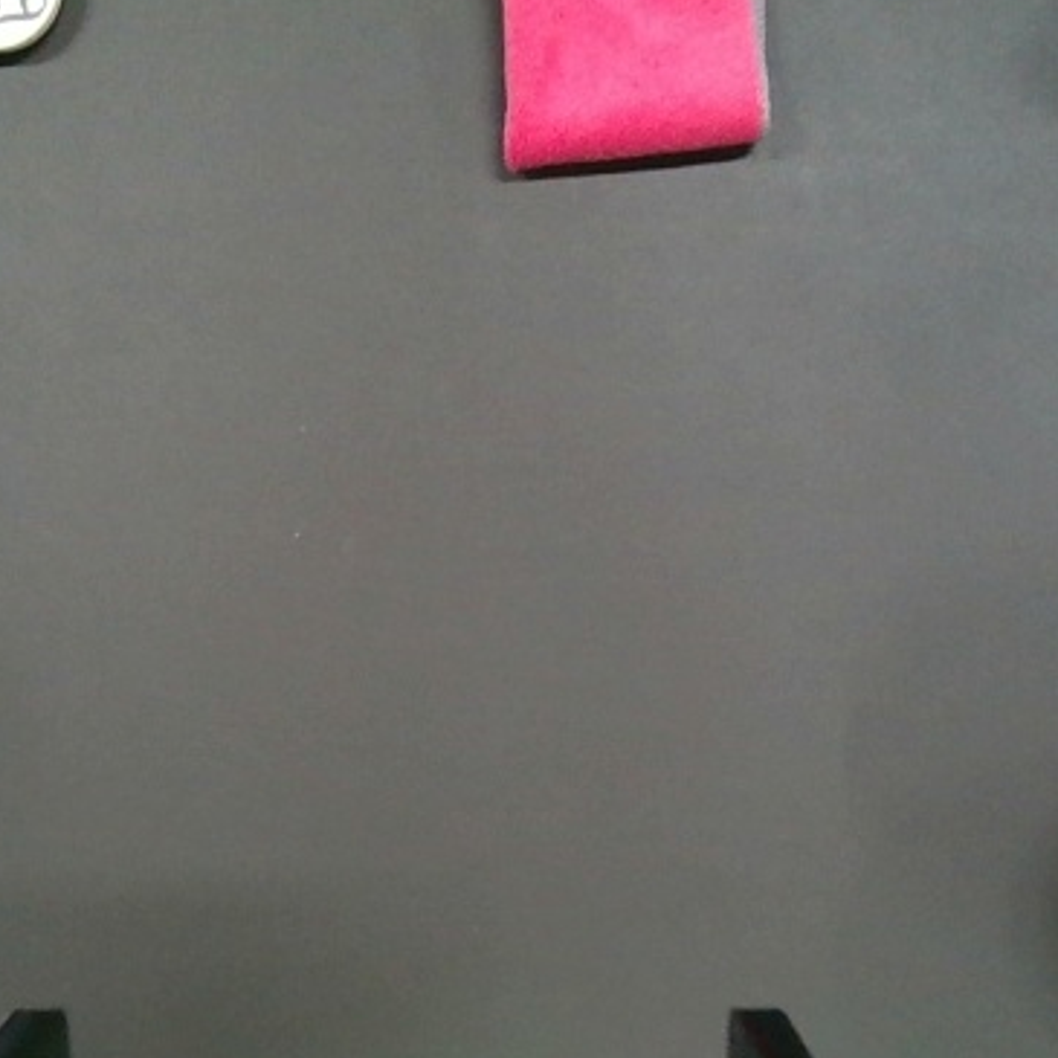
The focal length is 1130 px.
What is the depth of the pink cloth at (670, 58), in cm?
51.0
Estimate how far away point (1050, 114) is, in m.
0.514
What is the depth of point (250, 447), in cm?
56.5
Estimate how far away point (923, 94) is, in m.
0.516
